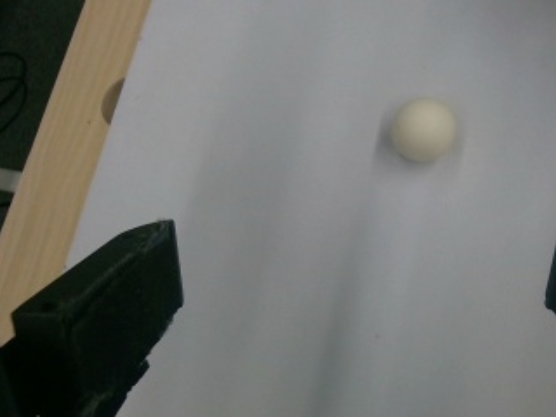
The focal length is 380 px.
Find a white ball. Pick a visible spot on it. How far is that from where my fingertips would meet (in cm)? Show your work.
Where the fingertips would meet: pixel (362, 233), depth ≈ 11.4 cm
White ball: pixel (423, 129), depth ≈ 22.5 cm
Forward = object depth - fingertip depth = 22.5 - 11.4 = 11.1 cm
Right of the fingertips ≈ 4.6 cm
Down from the fingertips ≈ -5.5 cm
Straight-line distance = √(forward² + right² + down²) = √(11.1² + 4.6² + (-5.5)²) = 13.2 cm
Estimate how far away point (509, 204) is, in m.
0.243
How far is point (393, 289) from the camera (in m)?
0.245
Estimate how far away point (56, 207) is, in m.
0.330
